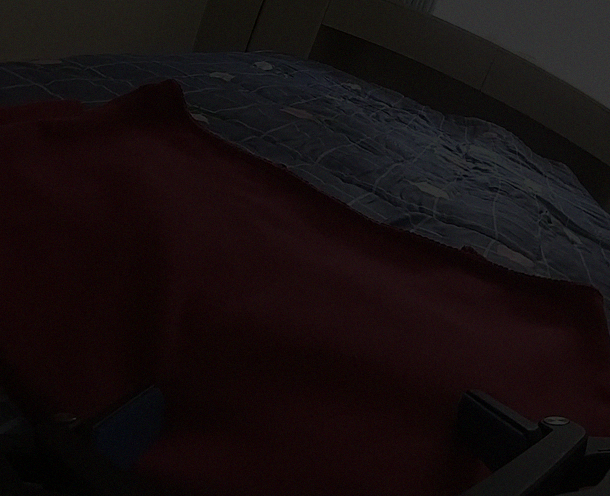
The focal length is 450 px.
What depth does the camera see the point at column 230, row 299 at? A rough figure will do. 8 inches
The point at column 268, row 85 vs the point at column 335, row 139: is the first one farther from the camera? yes
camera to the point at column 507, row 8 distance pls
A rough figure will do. 74 inches
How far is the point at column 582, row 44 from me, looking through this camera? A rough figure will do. 71 inches
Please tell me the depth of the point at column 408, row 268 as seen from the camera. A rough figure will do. 11 inches
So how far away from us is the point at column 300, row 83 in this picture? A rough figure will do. 34 inches
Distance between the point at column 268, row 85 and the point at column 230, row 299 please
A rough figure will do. 24 inches
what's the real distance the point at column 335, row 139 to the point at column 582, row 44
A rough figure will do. 79 inches
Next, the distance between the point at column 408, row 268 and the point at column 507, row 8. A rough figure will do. 87 inches
